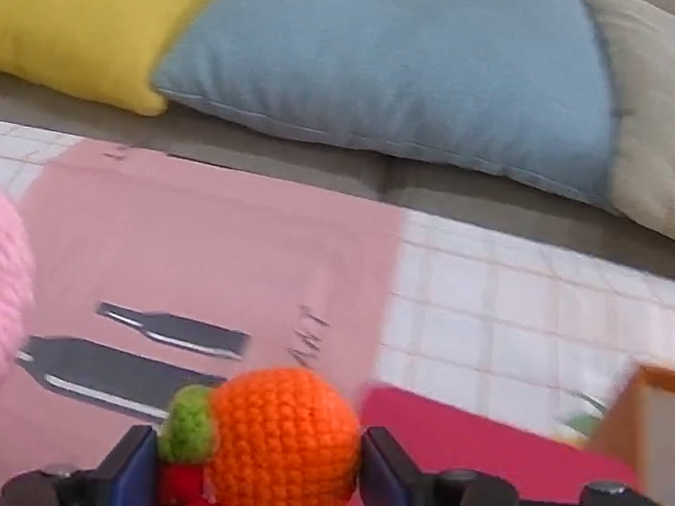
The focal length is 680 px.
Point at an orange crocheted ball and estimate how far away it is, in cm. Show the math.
Pixel: (283, 466)
Endpoints: (214, 452), (359, 457)
Size in pixels = sqrt((359 - 214)**2 + (457 - 452)**2) = 145 px
Physical size ~ 2.8 cm
Distance from the camera = focal length * physical size / size in pixels = 680 * 2.8 / 145 = 13.1 cm
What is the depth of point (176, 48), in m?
0.582
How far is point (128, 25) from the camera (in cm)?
58.5
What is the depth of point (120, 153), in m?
0.563
